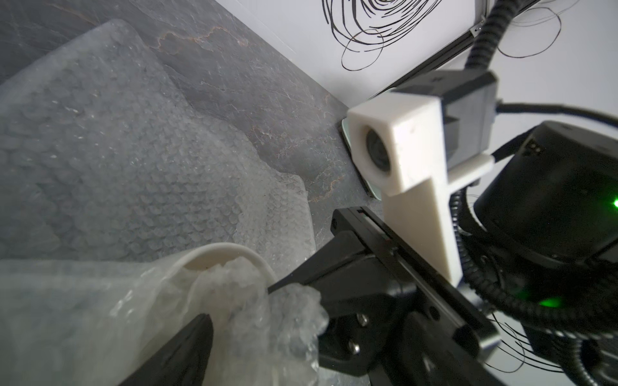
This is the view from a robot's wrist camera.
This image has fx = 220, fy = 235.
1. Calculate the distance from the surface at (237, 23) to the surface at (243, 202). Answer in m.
approx. 0.304 m
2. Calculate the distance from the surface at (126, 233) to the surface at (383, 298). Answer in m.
approx. 0.179 m
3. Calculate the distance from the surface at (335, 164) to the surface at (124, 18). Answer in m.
approx. 0.380 m
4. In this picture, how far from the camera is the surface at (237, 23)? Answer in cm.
approx. 36.4 cm
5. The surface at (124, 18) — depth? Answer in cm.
approx. 21.1 cm
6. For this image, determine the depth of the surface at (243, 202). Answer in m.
approx. 0.251 m
